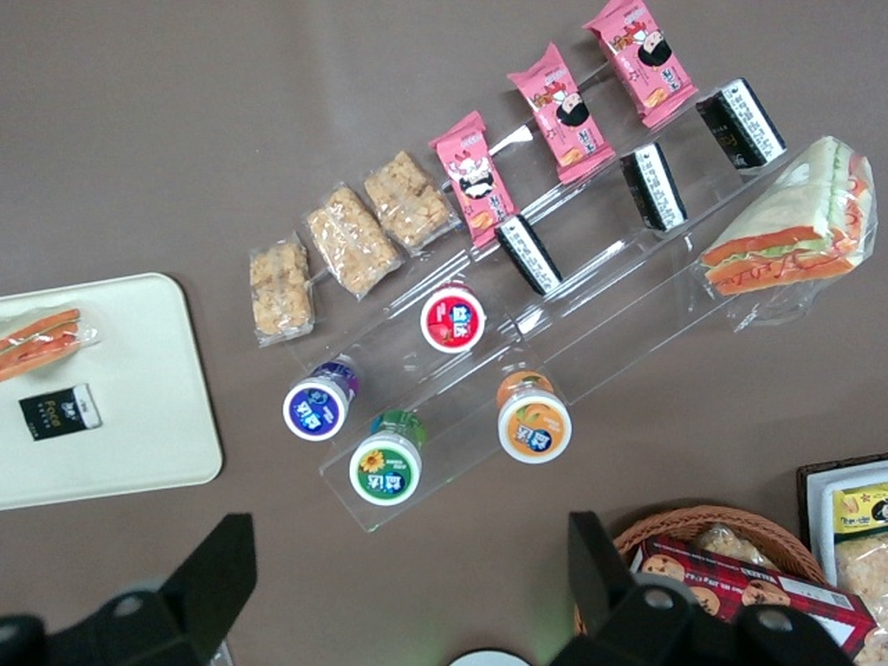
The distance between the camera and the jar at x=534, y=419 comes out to 40 centimeters.
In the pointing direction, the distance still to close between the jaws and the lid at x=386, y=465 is 25 centimeters.
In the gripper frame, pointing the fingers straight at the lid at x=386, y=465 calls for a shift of 4 centimeters left and 8 centimeters down.
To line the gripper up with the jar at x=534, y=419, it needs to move 7 centimeters right.
